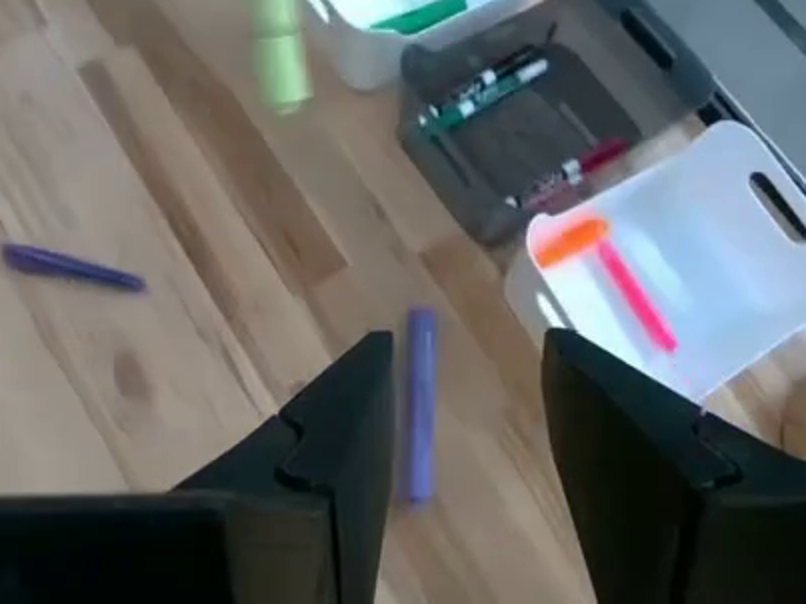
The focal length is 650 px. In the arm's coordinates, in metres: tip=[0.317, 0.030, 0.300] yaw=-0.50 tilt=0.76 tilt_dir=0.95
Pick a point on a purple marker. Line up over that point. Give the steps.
Purple marker: at (417, 403)
Going straight down, the gripper lands at: (373, 469)
Gap right in the picture: about 0.027 m
Gap up in the picture: about 0.041 m
Picture right, in the arm's axes = (cos(yaw), sin(yaw)) = (cos(-0.50), sin(-0.50)) = (0.878, -0.479)
Picture up, in the arm's axes = (-sin(yaw), cos(yaw)) = (0.479, 0.878)
Move = gap right * picture right + gap up * picture up = 0.027 * (0.878, -0.479) + 0.041 * (0.479, 0.878) = (0.043, 0.023) m
Goal = tip + move = (0.317, 0.030) + (0.043, 0.023) = (0.360, 0.053) m
Distance to move = sqrt(0.043^2 + 0.023^2) = 0.049 m
Lined up to begin with (within 0.02 m)? 0.049 >= 0.02, so no
